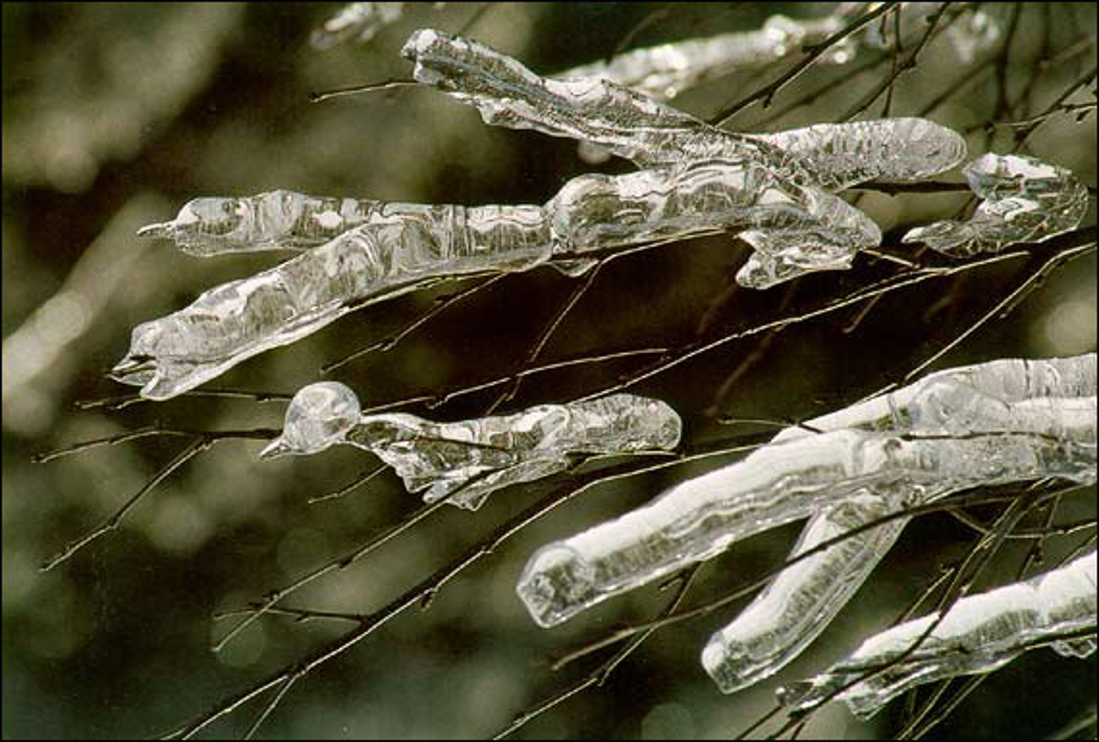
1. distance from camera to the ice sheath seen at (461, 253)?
0.455 meters
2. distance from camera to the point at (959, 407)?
0.428 meters
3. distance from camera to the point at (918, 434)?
0.438 meters
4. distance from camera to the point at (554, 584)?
0.421 meters
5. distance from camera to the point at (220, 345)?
0.443 meters
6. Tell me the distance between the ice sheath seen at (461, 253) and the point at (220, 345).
0.070 meters
